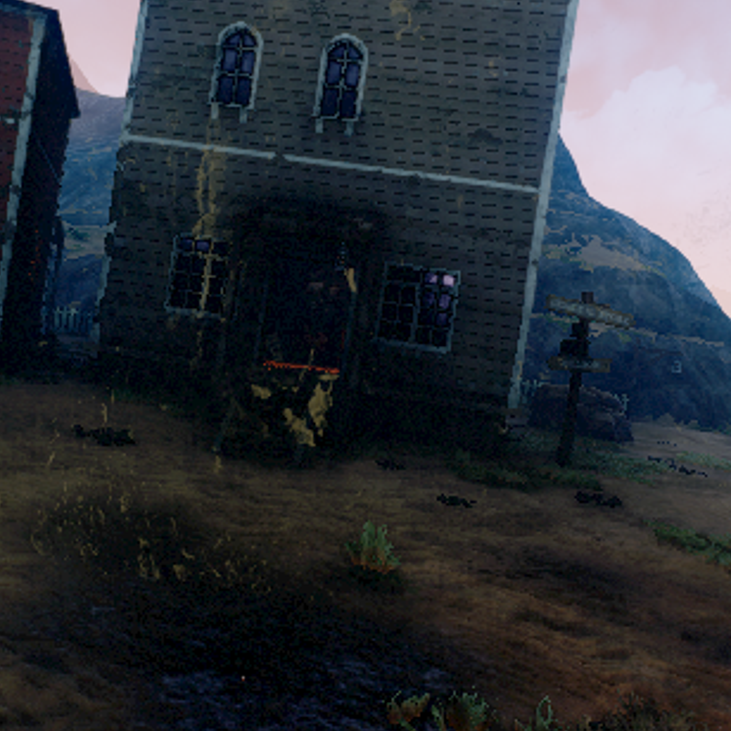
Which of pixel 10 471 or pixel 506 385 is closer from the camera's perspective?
pixel 10 471

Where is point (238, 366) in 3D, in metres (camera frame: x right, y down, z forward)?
(-2.39, 0.00, 14.10)

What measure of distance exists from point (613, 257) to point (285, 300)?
25294 mm

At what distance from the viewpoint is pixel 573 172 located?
2281 inches

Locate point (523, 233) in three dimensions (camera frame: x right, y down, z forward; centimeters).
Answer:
(286, -243, 1397)

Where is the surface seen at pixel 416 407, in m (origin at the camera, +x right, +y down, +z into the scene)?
(0.93, 0.75, 14.25)

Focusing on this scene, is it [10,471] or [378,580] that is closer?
[378,580]

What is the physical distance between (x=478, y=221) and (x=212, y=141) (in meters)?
5.21

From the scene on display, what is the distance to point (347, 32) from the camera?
1392 cm

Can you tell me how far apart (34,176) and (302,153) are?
6.10 m

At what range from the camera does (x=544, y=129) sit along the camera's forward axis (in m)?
13.9

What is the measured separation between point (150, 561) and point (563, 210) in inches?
1883

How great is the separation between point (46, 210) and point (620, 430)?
54.2 feet

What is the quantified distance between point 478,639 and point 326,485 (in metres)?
4.47

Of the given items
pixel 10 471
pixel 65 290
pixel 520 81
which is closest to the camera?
pixel 10 471

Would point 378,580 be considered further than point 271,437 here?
No

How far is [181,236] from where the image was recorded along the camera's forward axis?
1418cm

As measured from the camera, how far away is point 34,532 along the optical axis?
6055mm

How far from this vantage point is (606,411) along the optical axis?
71.7ft

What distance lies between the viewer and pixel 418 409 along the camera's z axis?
14.3 metres

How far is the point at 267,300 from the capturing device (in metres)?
14.1

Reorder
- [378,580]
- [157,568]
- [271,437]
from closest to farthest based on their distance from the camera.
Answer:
1. [157,568]
2. [378,580]
3. [271,437]

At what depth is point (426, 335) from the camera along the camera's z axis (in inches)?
813
